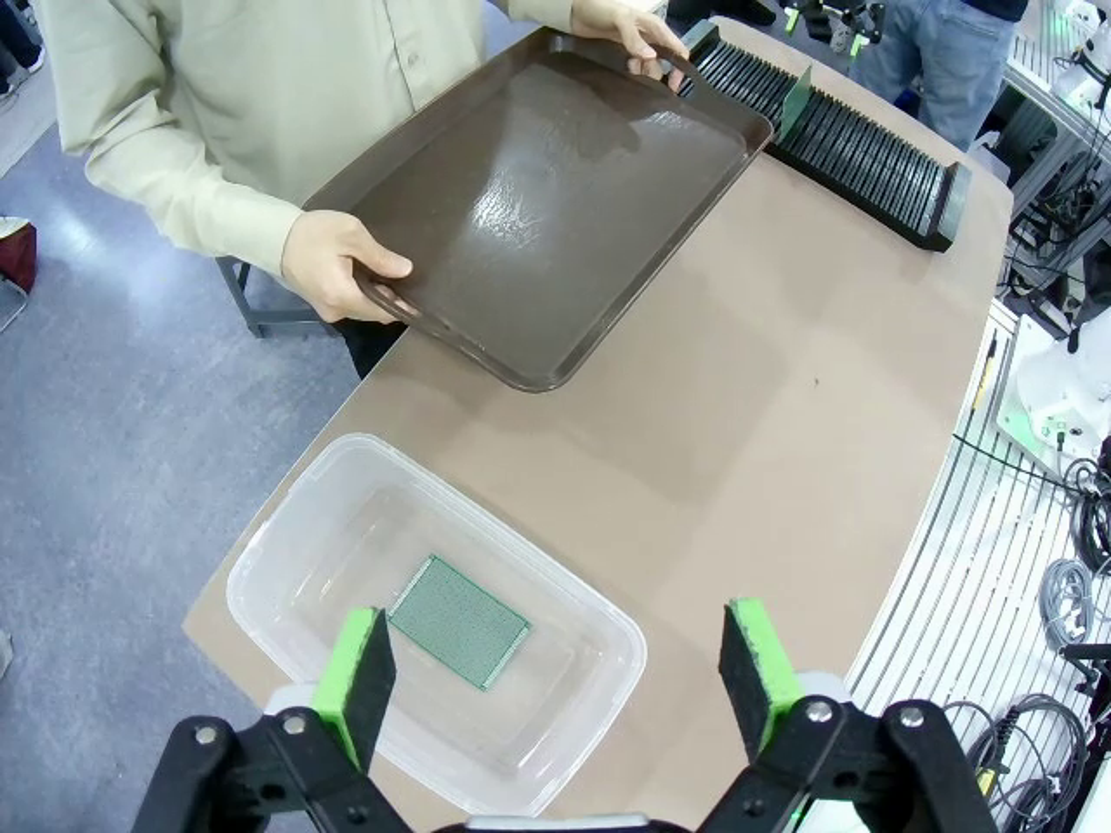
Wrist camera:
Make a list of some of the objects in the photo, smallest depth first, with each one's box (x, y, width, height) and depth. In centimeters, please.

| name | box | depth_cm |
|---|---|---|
| clear plastic container | [227, 436, 419, 380] | 59.7 |
| coiled gray cable | [1040, 559, 55, 94] | 70.6 |

